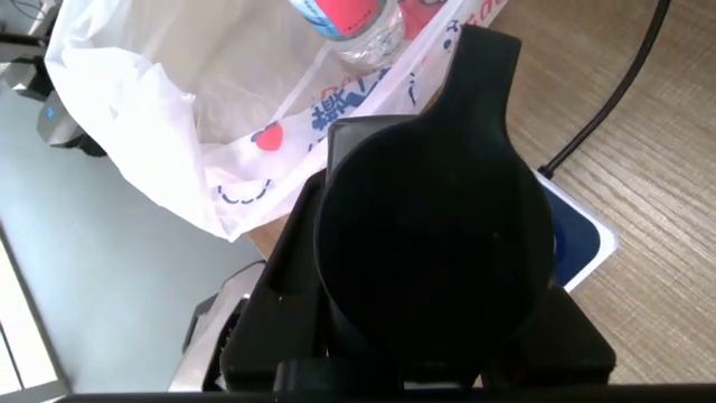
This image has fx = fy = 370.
Q: From this vantage point, how far off is the spot at 321,53, in inches?
A: 12.0 in.
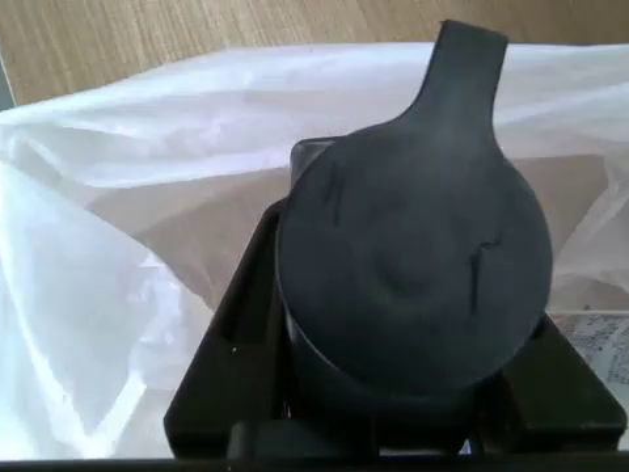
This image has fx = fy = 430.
Q: From this vantage point, how far off is the spot at 199,279, in inches?
A: 8.5 in.
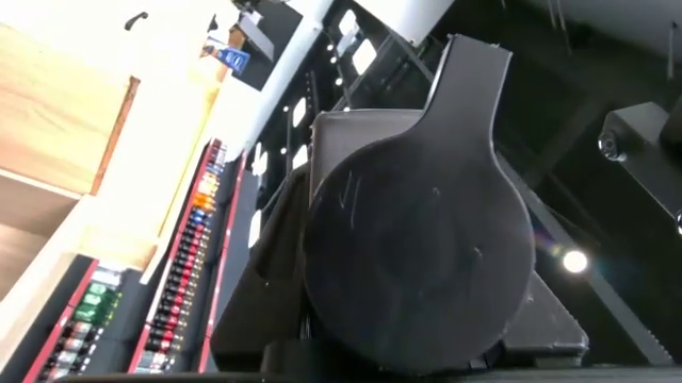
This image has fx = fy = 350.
Q: From this vantage point, how far off is the spot at 113,154, in inches?
A: 28.3 in.
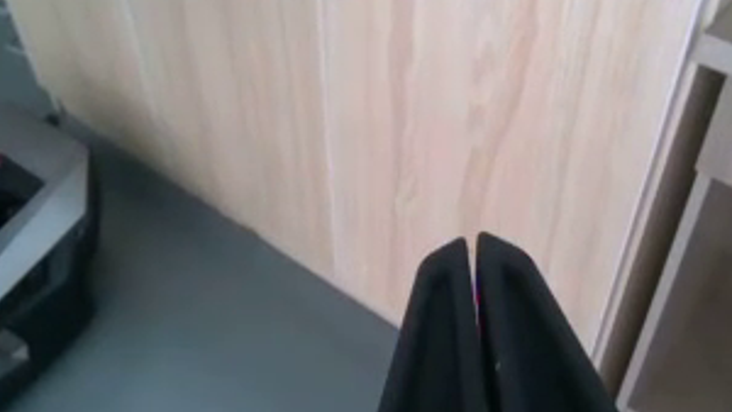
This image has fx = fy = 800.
Q: From this vantage point, how far off is the spot at 115,279, in inches?
A: 52.1 in.
